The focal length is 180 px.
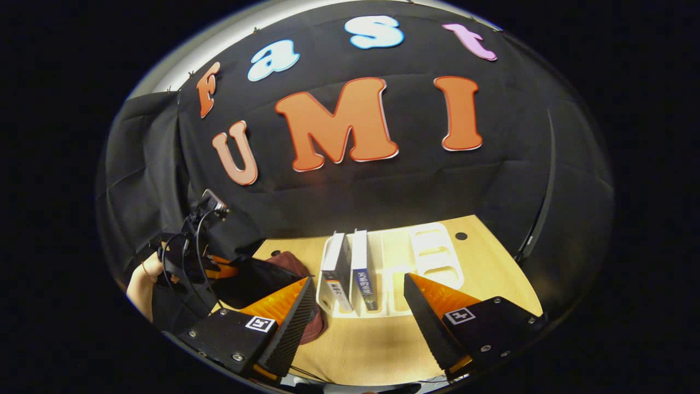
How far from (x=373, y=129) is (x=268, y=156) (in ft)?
1.327

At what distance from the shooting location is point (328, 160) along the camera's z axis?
23.06 inches

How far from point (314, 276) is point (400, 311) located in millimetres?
353

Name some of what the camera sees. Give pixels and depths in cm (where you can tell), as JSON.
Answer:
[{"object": "white bookshelf", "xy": [432, 249], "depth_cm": 43.7}, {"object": "blue-spined book", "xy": [361, 271], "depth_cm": 32.8}, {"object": "white-spined book", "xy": [336, 273]}, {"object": "wooden table", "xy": [372, 345]}]

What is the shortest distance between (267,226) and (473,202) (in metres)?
0.984

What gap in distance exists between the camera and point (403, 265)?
1.820 feet

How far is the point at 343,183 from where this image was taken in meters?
0.634

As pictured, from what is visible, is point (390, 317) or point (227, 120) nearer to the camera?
point (390, 317)

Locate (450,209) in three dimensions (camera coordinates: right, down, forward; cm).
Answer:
(42.2, 3.9, 66.0)

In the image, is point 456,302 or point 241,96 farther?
point 241,96

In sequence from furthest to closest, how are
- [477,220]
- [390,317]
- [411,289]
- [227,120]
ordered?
[477,220] → [227,120] → [390,317] → [411,289]

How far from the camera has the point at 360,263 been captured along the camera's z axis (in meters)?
0.339

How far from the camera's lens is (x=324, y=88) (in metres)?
0.446

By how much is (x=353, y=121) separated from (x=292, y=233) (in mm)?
639

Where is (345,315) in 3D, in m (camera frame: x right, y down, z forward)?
(-0.017, 0.384, 0.418)

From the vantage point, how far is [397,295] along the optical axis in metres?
0.452

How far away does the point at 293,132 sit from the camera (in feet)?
1.753

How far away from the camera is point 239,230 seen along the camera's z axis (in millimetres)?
852
